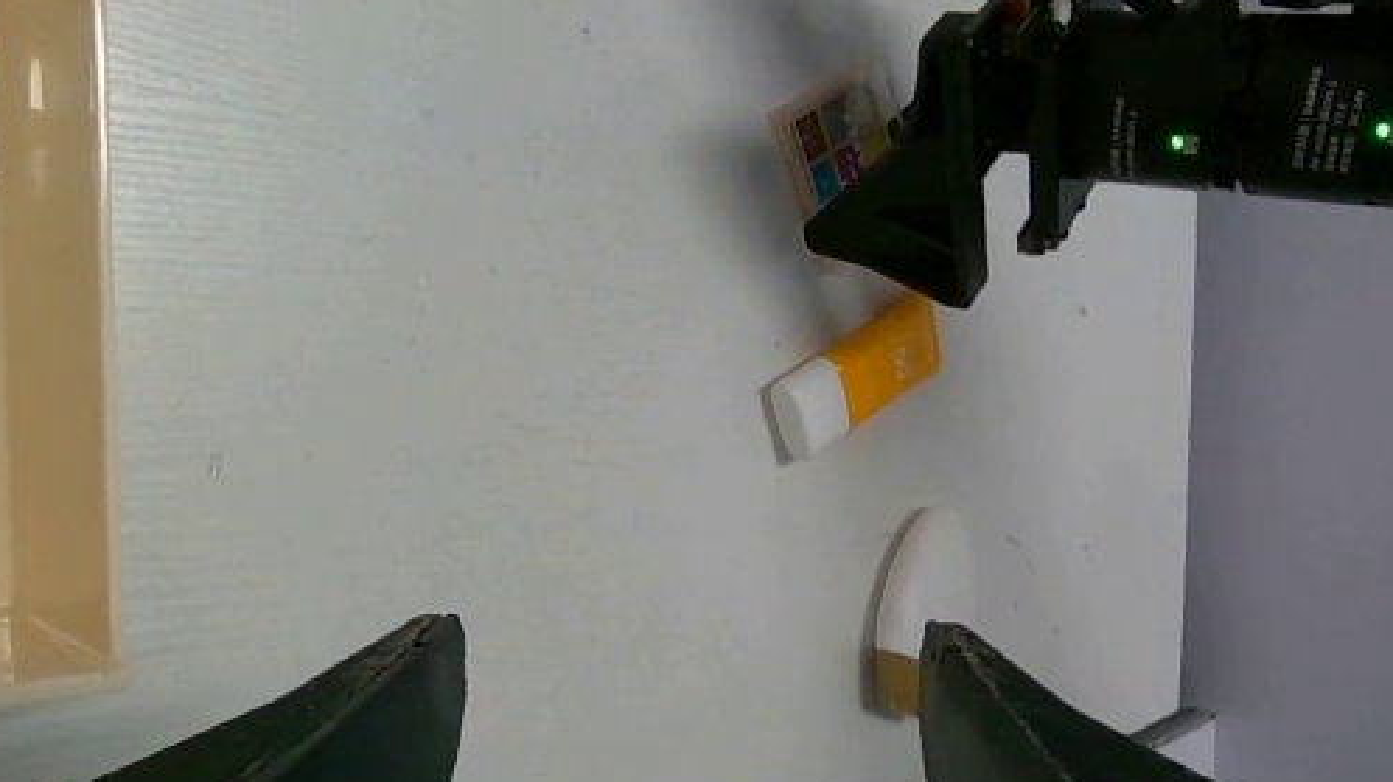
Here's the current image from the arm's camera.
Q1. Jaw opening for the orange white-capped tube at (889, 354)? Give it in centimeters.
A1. 3.4 cm.

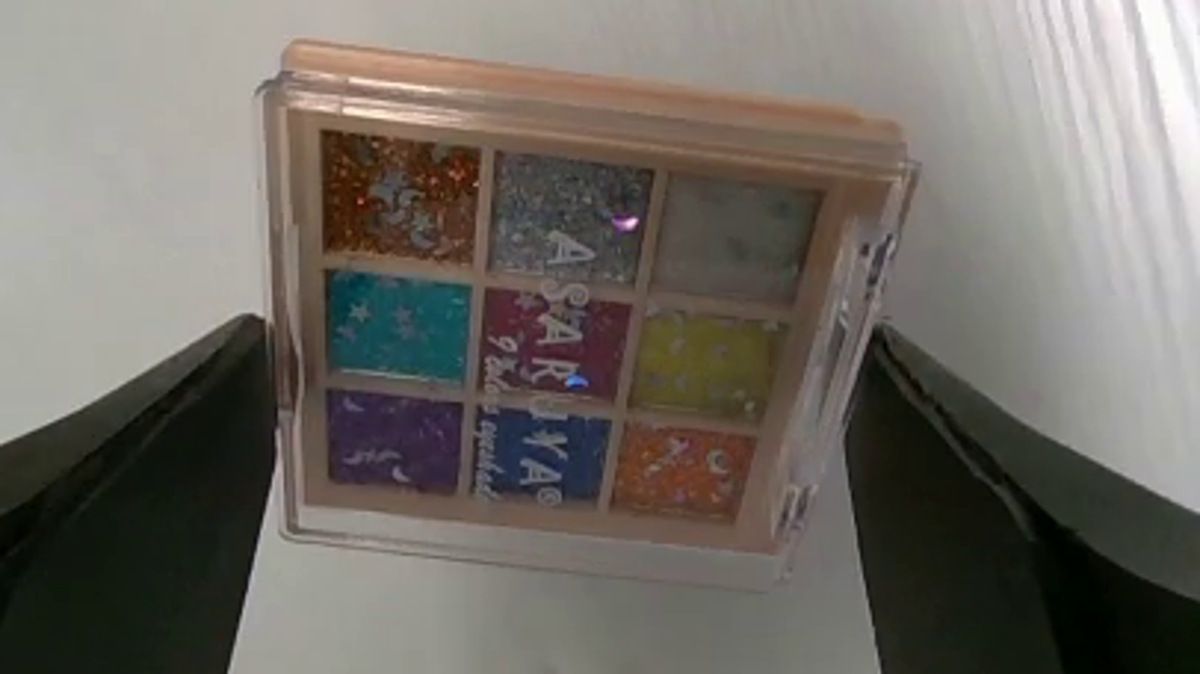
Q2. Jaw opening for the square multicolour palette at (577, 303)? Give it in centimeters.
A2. 7.0 cm.

